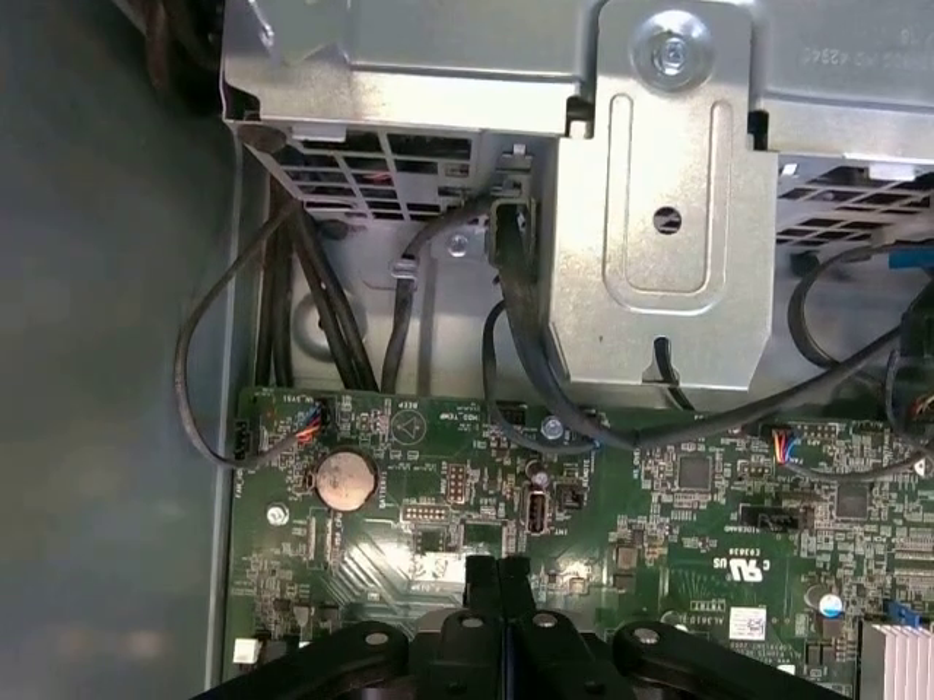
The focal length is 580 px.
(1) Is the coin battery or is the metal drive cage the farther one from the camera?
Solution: It's the coin battery.
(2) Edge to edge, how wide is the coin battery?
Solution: I'd say 2.0 centimetres.
